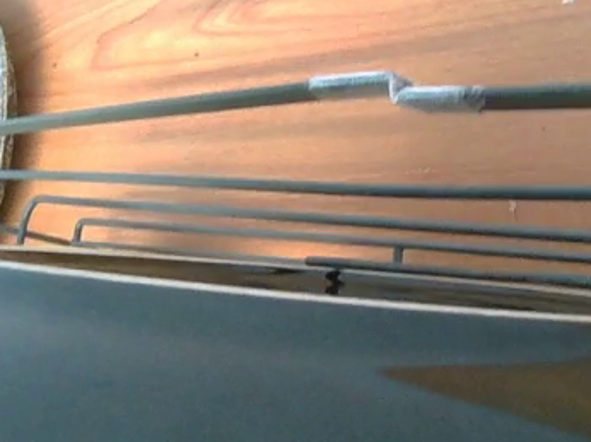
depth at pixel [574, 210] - 22 cm.
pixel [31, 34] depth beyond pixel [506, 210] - 24 cm.
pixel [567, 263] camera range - 21 cm.
